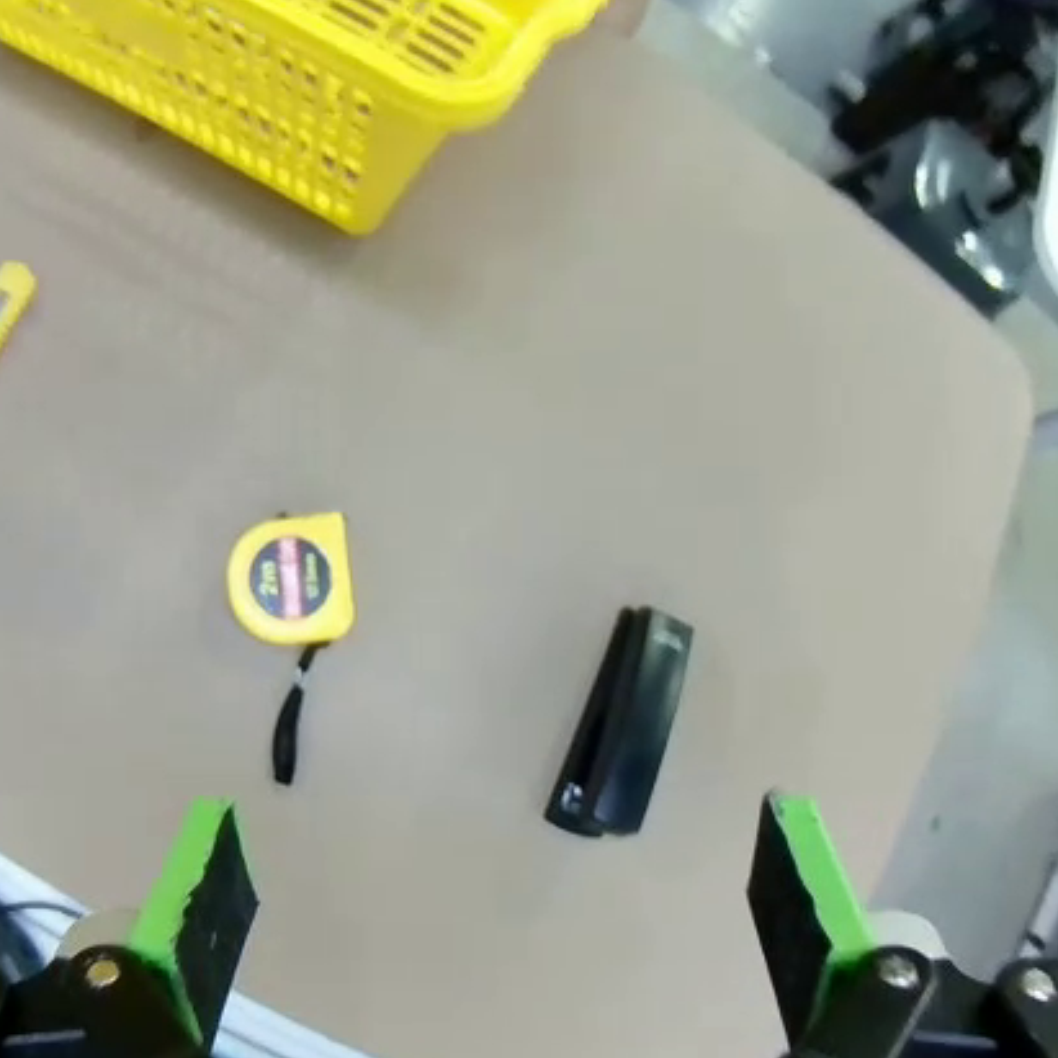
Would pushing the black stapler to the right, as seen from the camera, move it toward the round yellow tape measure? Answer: No
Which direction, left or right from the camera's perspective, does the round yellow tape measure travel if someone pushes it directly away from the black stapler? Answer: Left
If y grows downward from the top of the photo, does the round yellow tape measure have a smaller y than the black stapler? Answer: Yes
